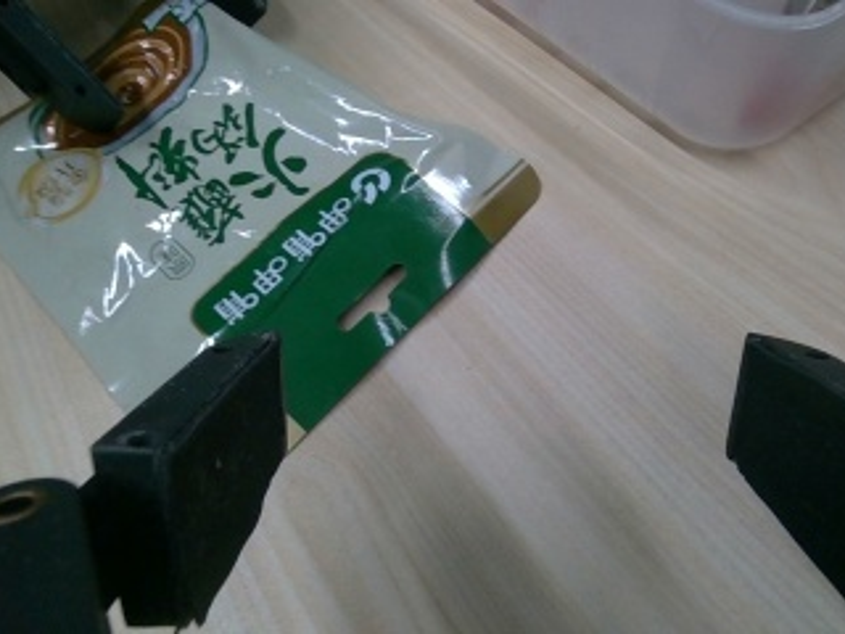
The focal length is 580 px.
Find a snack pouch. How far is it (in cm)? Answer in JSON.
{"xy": [207, 225], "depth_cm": 18.0}
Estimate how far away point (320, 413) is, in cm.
14.7
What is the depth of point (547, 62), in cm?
20.8
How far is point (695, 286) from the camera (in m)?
0.157
